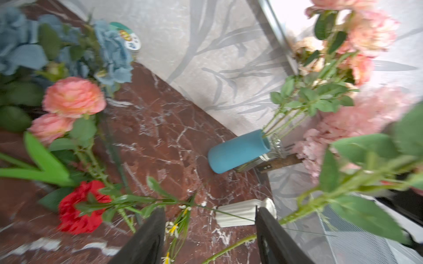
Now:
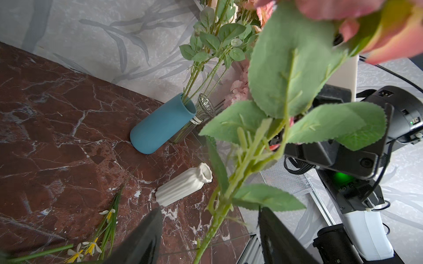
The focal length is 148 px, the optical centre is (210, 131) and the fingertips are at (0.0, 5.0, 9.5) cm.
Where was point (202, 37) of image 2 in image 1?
[301, 90]
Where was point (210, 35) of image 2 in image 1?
[309, 90]
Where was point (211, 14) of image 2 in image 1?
[315, 76]
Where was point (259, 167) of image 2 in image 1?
[371, 191]
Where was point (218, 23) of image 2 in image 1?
[317, 81]
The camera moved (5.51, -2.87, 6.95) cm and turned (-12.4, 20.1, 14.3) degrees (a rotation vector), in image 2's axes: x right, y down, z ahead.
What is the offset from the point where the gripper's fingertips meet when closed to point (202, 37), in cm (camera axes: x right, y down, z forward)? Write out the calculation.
Same point in image 1: (301, 90)
Lens distortion: small
Corrected for the turn = (301, 90) rotated by (12.4, -20.1, -14.3) degrees = (230, 46)
Parallax in x = 230 - 202 = 28 px
Pixels from centre = 230 - 210 = 20 px
Depth = (focal length · move right - pixels from centre · move ahead) / parallax = (148 · 5.51 - 20 · 6.95) / 28 = (815.48 - 139) / 28 = 676.48 / 28 = 24.2 cm
Right of the camera ≈ -1.3 cm
Down from the camera ≈ -14.4 cm
Offset = (right, down, depth) - fingertips = (-1.3, -14.4, 24.2) - (0.0, 5.0, 9.5) = (-1.3, -19.4, 14.7) cm
Is that point where the fingertips would close? no
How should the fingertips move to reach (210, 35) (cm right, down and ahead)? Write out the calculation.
Same point in image 1: (309, 90)
Lens distortion: small
Corrected for the turn = (309, 90) rotated by (12.4, -20.1, -14.3) degrees = (236, 45)
Parallax in x = 236 - 210 = 26 px
Pixels from centre = 236 - 210 = 26 px
Depth = (focal length · move right - pixels from centre · move ahead) / parallax = (148 · 5.51 - 26 · 6.95) / 26 = (815.48 - 180.7) / 26 = 634.78 / 26 = 24.4 cm
Right of the camera ≈ 0.0 cm
Down from the camera ≈ -14.8 cm
Offset = (right, down, depth) - fingertips = (0.0, -14.8, 24.4) - (0.0, 5.0, 9.5) = (0.0, -19.8, 14.9) cm
Is that point where the fingertips would close? no
